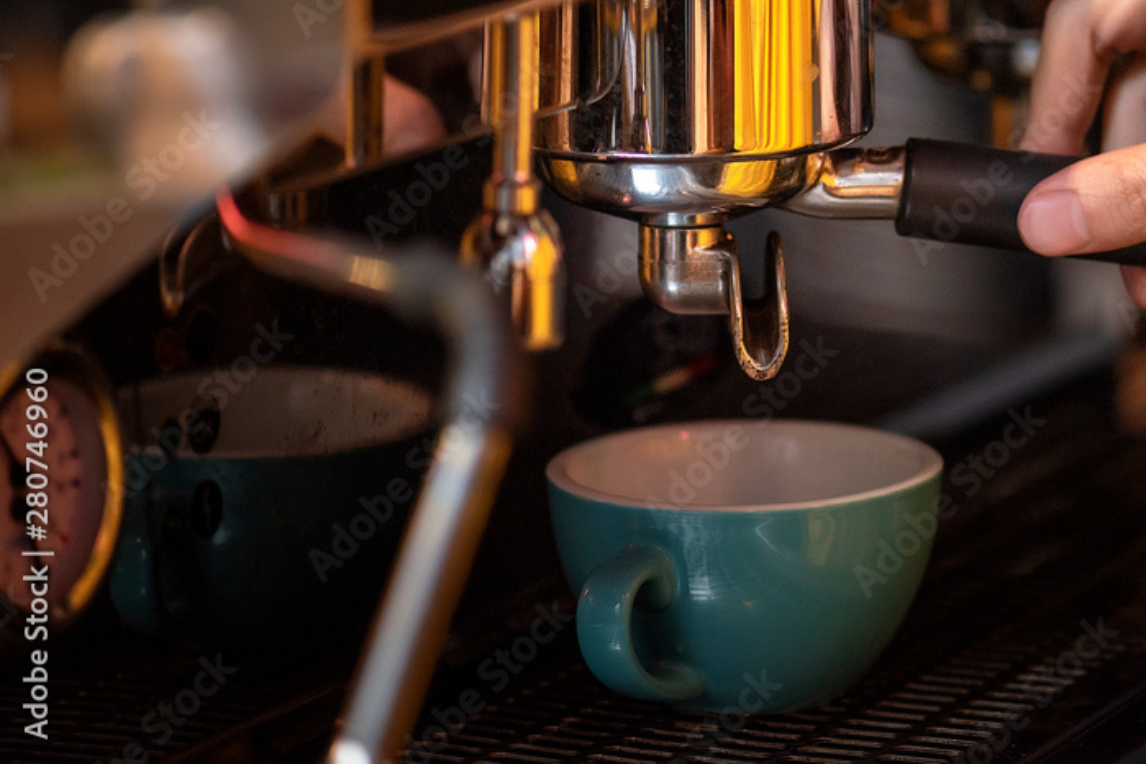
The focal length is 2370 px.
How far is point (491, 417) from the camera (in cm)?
36.6
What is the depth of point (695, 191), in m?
0.488
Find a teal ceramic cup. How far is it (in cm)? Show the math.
Pixel: (743, 558)
Edges: (566, 571), (933, 535)
Size in the image = √((933 - 566)² + (571 - 535)²) = 369 px
Physical size ≈ 8.3 cm
Distance from the camera = focal length × physical size / size in the image = 2370 × 8.3 / 369 = 53.3 cm
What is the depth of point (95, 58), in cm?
35.5
